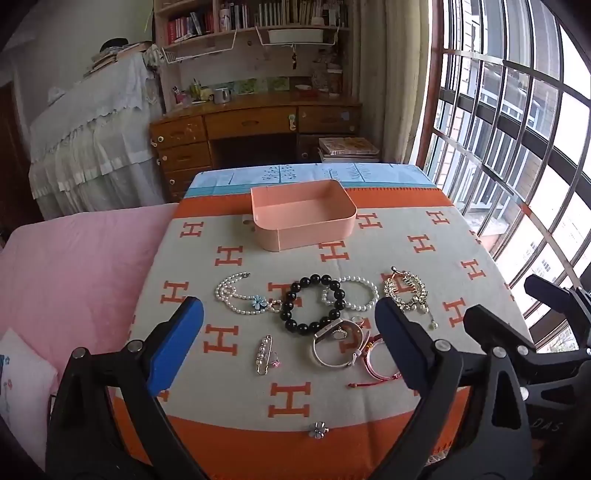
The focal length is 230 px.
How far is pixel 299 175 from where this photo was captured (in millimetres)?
563

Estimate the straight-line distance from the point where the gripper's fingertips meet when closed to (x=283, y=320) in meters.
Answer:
0.169

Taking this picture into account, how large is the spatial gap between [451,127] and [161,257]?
1069mm

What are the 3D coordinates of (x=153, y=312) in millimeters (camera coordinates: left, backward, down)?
(211, -288, 126)

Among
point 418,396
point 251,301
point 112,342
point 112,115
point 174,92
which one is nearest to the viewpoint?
point 418,396

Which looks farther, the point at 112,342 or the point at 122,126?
the point at 122,126

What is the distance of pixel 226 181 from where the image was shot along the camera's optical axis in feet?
1.841

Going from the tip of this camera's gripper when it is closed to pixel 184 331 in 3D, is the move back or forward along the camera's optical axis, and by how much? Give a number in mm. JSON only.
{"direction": "back", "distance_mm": 43}

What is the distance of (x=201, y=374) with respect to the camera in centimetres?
22.5

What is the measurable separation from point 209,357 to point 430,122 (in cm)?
114.2

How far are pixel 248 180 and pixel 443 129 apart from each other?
2.862 feet

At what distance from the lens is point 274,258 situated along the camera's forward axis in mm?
365

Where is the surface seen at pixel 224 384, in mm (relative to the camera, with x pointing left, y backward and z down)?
(78, -218, 184)

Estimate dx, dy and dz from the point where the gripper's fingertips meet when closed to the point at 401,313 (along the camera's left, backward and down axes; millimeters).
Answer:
(-52, 40, 3)

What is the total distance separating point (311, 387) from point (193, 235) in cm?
33.6

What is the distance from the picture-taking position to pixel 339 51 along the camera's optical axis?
3.810 feet

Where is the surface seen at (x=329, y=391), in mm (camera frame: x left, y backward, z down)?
(-46, -210, 184)

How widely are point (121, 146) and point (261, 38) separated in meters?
1.029

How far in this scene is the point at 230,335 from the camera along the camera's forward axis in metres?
0.268

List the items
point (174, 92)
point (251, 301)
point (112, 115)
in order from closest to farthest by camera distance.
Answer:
point (251, 301) < point (112, 115) < point (174, 92)

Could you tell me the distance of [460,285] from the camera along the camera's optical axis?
0.972 ft

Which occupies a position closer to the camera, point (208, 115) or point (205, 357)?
point (205, 357)

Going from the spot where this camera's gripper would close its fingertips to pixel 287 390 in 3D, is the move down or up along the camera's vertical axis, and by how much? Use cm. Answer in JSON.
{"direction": "down", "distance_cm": 14.8}

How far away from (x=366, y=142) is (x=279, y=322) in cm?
98.5

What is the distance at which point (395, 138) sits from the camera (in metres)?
0.758

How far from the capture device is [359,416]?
0.182 meters

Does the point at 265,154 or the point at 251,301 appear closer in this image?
the point at 251,301
